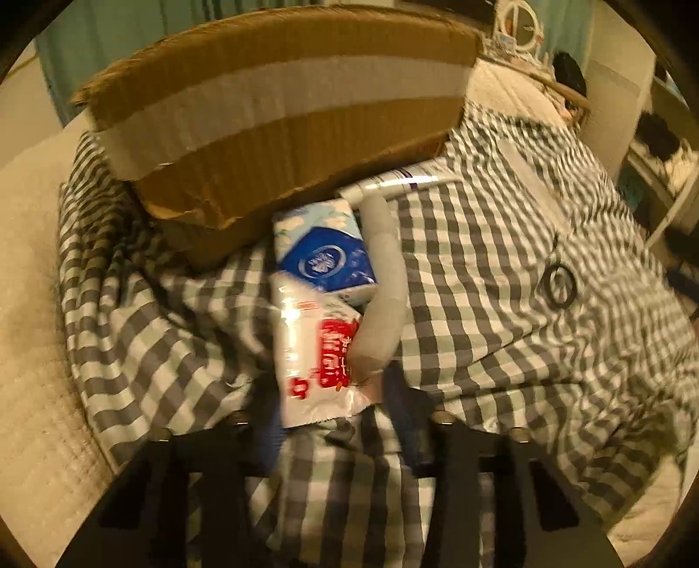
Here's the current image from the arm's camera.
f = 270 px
Query: Need depth of the white-and-red packet at pixel (316, 349) from the camera. A rough figure will do. Spell it out.
Result: five inches
Query: If you stretched a string from the surface at (419, 353) straight to the white-and-red packet at pixel (316, 349), how long would it be? A rough figure will do. Spell it out.
Result: two inches
Query: What's the depth to the surface at (216, 364)? A rough figure will do. Spell it out.
Result: five inches
Query: Need depth of the surface at (419, 353) from the camera. A rough figure will do. Spell it out.
Result: five inches
